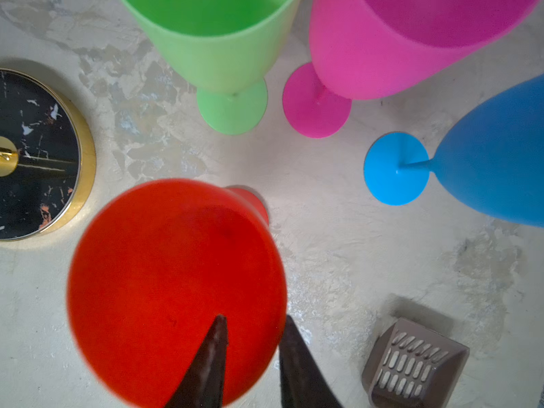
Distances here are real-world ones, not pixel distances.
Please determine how far apart the point at [352, 196] and the point at [159, 138] are. Round it. Reply in plain English.

Estimated: 22 cm.

For the point at [159, 138] and the point at [395, 193], whose distance to the camera is larger? Reply in plain English.

The point at [395, 193] is deeper.

So how far is the point at [327, 291] from the point at [129, 371]? Round it. Reply in plain English.

Somewhere around 22 cm.

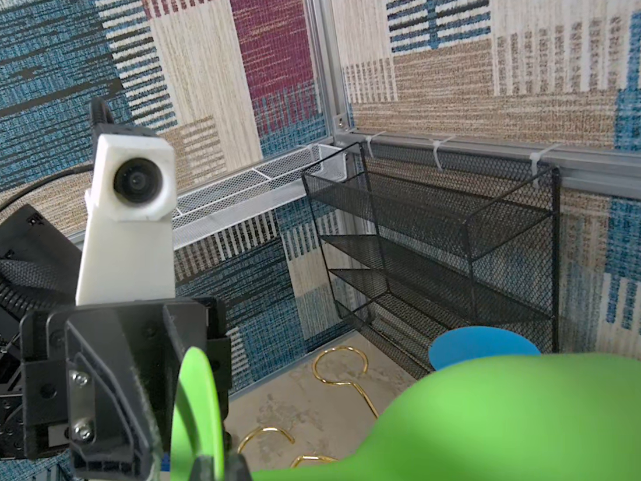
Please determine how far apart the point at [502, 189] and the point at [326, 219] are. Round it. Reply in plain English.

Estimated: 38 cm.

For the point at [530, 70] and the point at [326, 219], whose distance to the camera is larger? Reply in plain English.

The point at [326, 219] is deeper.

So how far is the point at [422, 87] from the point at [530, 70]? Round it. Reply in plain English.

Somewhere around 15 cm.

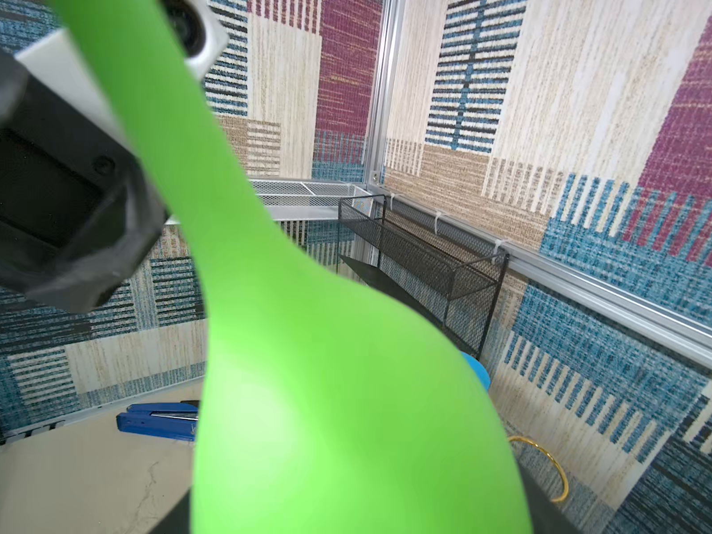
Please determine how far apart the point at [376, 33] and the point at [613, 235] are. Round it. Reply in plain English.

Estimated: 58 cm.

For the point at [121, 503] and the point at [376, 33], whose distance to the camera is larger? Reply in plain English.

The point at [376, 33] is deeper.

So how far is the point at [596, 260] from the point at [436, 224]? Round it. Reply in plain English.

Somewhere around 25 cm.

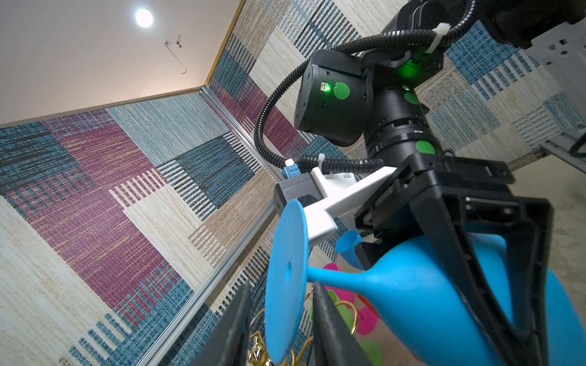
Please determine how far apart the point at [286, 146] and the point at [464, 224] are. Round it. Reply in plain English.

Estimated: 82 cm.

For the point at [183, 317] and the point at [385, 269], whose distance to the camera is larger? Reply in plain English.

The point at [183, 317] is deeper.

So how far is the point at [183, 317] from the point at [433, 213]? Round it. Reply in plain English.

Somewhere around 55 cm.

